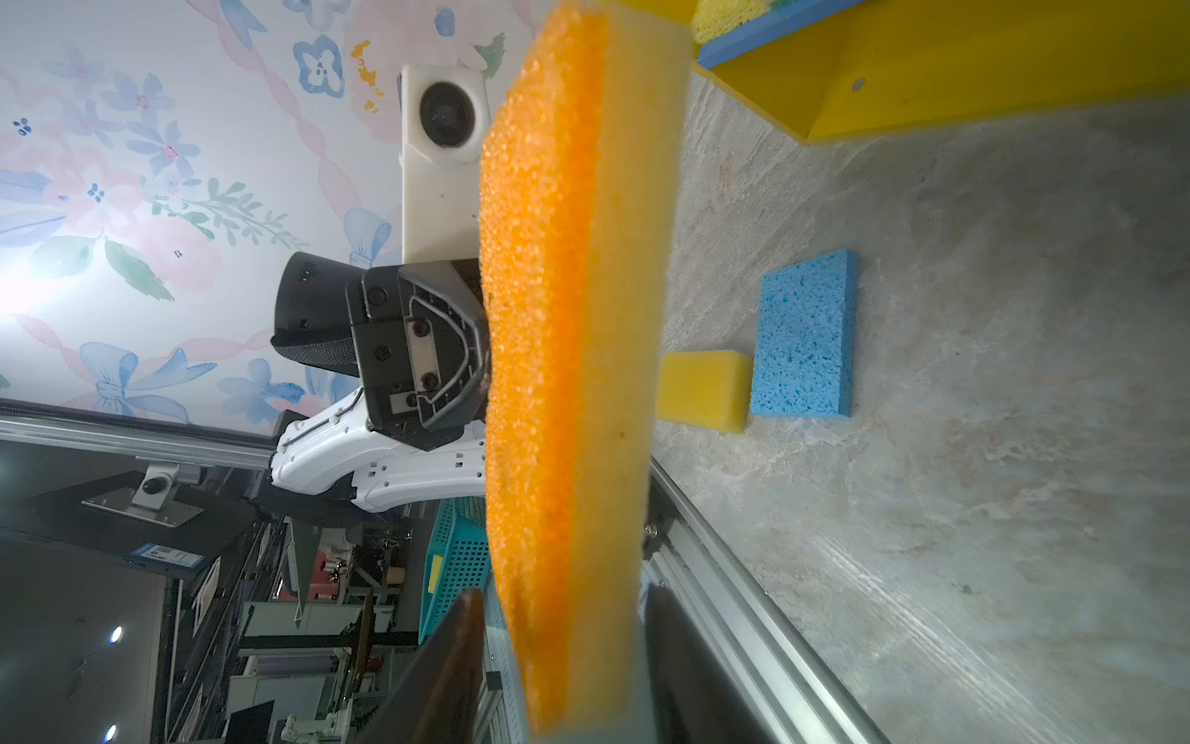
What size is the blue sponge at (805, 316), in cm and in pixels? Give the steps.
Actual size ~ 12.0 cm
Edge pixels: (800, 416), (808, 261)
Size in pixels = sqrt((808 - 800)**2 + (416 - 261)**2) = 155 px
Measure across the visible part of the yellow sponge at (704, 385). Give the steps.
Actual size ~ 6.8 cm
Edge pixels: (700, 425), (708, 352)
Size in pixels = sqrt((708 - 700)**2 + (425 - 352)**2) = 73 px
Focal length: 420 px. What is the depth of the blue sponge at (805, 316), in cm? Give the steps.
Depth = focal length * actual size / size in pixels = 420 * 12.0 / 155 = 32.5 cm
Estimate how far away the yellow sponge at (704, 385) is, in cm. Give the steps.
Depth = focal length * actual size / size in pixels = 420 * 6.8 / 73 = 39.1 cm
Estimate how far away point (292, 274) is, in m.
0.24
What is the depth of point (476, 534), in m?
0.84
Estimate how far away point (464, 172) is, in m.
0.18
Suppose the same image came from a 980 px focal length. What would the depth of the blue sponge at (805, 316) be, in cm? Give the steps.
Depth = focal length * actual size / size in pixels = 980 * 12.0 / 155 = 75.9 cm
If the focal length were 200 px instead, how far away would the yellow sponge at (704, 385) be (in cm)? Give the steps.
Depth = focal length * actual size / size in pixels = 200 * 6.8 / 73 = 18.6 cm
